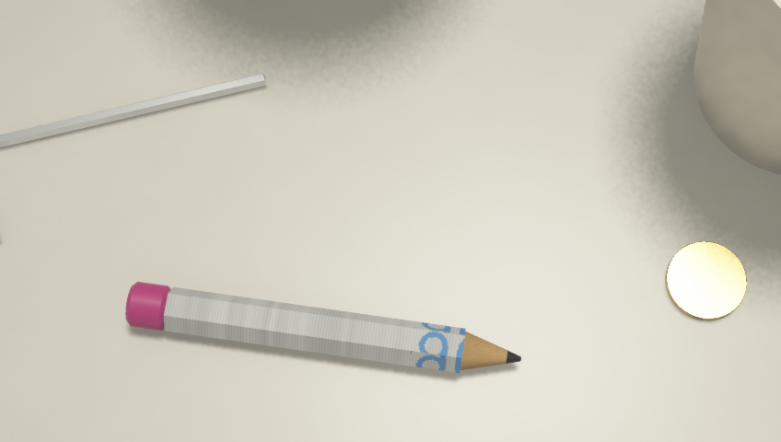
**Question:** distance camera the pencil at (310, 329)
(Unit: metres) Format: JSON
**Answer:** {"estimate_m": 0.329}

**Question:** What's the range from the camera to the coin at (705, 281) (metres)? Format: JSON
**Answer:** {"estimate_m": 0.340}

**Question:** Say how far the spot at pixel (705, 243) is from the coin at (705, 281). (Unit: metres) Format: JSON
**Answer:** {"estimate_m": 0.009}

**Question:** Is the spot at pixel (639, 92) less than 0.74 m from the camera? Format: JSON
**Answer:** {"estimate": true}

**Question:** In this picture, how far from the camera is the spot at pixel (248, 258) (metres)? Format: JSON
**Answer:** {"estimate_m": 0.345}

